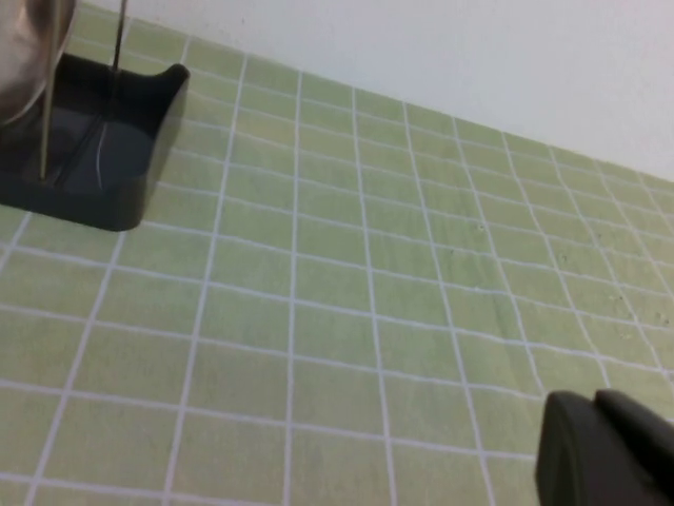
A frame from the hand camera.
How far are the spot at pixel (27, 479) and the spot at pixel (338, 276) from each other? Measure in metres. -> Roughly 0.195 metres.
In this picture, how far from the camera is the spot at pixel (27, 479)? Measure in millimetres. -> 242 millimetres from the camera.
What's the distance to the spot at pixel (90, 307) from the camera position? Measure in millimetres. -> Depth: 306 millimetres.
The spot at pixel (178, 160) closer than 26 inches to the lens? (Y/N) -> Y.
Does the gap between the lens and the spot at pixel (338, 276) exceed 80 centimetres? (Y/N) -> N.
